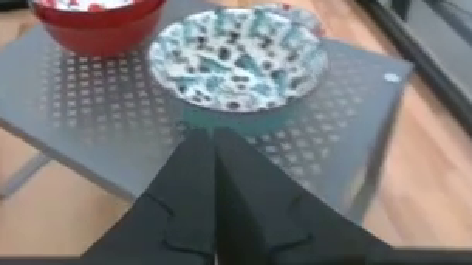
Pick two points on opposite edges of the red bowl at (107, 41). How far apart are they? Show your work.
Physical size ≈ 8.1 cm
Edges: (58, 42), (157, 23)
Size in pixels = √((157 - 58)² + (42 - 23)²) = 101 px
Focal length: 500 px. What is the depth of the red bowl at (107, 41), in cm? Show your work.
Distance = focal length · physical size / size in pixels = 500 · 8.1 / 101 = 40.1 cm
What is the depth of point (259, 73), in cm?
38.3
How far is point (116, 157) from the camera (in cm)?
34.5
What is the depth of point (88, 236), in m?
0.47
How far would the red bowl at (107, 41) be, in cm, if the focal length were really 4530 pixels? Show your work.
Distance = focal length · physical size / size in pixels = 4530 · 8.1 / 101 = 363.3 cm
